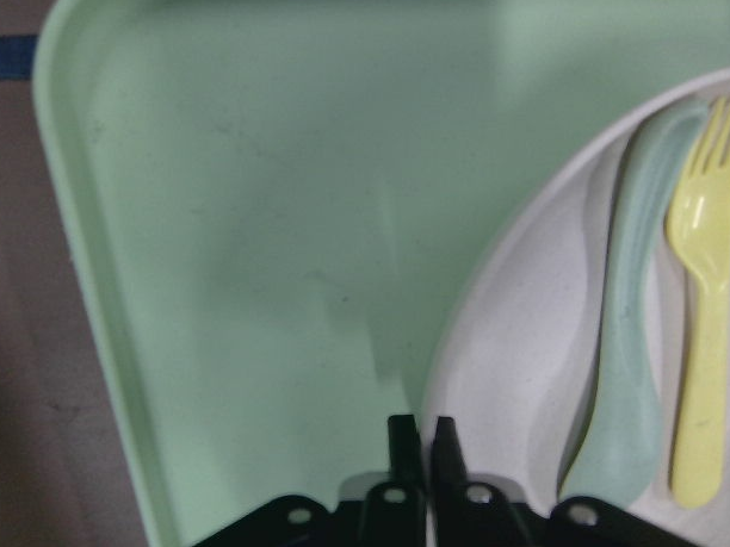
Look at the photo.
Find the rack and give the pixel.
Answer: I don't see a rack.
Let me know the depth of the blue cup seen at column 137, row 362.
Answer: I can't find the blue cup in this picture.
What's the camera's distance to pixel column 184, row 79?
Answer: I'd estimate 13.6 cm.
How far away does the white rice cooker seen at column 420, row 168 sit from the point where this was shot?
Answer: I don't see any white rice cooker in this image.
